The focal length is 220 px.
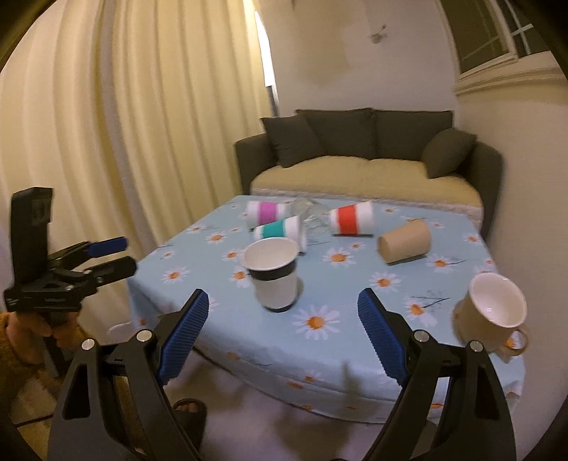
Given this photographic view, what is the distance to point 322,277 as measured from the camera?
13.89 inches

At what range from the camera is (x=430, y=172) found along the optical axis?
0.803 m

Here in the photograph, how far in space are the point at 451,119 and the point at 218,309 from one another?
1439 millimetres

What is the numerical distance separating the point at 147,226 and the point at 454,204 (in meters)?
1.299

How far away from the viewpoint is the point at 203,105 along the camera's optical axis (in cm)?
102.8

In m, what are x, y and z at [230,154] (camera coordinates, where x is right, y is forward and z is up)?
(-0.328, 1.304, 0.519)

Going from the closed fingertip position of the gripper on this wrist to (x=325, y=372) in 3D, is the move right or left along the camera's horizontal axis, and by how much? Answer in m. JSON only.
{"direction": "right", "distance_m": 0.050}

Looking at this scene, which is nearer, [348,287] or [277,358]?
[277,358]

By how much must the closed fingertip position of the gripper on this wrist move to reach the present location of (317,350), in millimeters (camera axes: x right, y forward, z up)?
(42, 106, -102)

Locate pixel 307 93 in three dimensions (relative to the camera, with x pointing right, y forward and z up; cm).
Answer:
(18.6, 136.0, 105.6)

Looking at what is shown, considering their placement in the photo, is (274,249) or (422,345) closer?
(422,345)

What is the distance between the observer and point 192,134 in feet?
3.293

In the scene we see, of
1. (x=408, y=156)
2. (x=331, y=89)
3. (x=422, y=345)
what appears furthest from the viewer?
(x=331, y=89)

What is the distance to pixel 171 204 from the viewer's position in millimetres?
999

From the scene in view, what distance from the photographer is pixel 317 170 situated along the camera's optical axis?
1.048 metres

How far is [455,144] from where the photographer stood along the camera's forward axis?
68.8cm

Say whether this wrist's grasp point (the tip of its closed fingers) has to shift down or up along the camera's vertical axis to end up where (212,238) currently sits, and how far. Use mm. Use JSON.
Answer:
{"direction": "up", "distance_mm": 30}

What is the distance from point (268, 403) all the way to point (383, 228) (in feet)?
1.859

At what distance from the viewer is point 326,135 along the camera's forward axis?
4.145 feet

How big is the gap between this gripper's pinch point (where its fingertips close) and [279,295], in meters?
0.157

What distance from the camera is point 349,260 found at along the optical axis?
1.253 feet

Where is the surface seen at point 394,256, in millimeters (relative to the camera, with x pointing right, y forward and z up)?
(190, 332, -35)

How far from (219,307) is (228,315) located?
2.2cm

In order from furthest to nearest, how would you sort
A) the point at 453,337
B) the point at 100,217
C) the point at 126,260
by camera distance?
the point at 100,217
the point at 453,337
the point at 126,260

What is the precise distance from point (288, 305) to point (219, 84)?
135.7 cm

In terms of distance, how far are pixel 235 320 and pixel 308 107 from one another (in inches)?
62.27

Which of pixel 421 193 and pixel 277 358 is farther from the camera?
pixel 421 193
